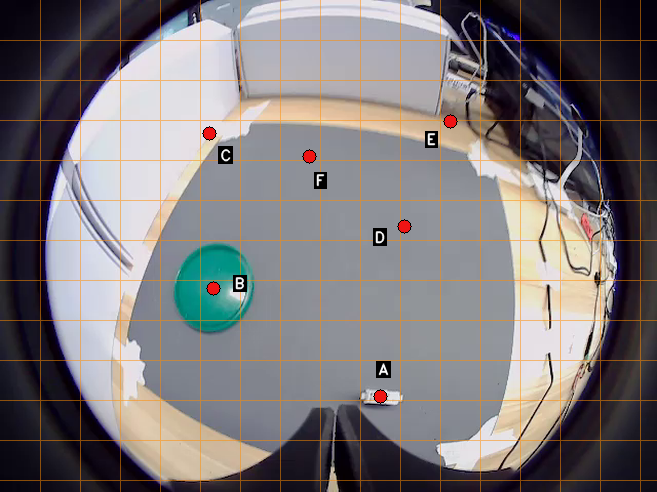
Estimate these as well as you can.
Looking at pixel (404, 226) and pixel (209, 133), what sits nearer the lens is pixel (404, 226).
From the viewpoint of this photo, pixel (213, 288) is 9.5 inches away.
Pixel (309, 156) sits 12.7 inches from the camera.
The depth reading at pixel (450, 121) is 14.7 inches.
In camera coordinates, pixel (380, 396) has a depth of 7.0 inches.
